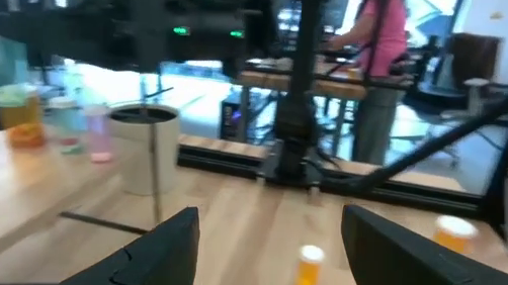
[request] If the white cap seen at (x=451, y=224) slid into the small bottle seen at (x=96, y=111), which way would the small bottle seen at (x=96, y=111) get knocked from the camera's view, left or right?
[reply] left
[request] After exchanging the two side halves of this picture, would the right half contain the part of the plant pot seen at (x=130, y=126)?
[reply] yes
[request] After a 180-degree roll of the camera about its lens axis, is the white cap seen at (x=451, y=224) pictured to the left or right of the small bottle seen at (x=96, y=111)?
[reply] left
[request] Is less or more of the plant pot seen at (x=130, y=126) found on the photo's right half than on its left half?
[reply] less
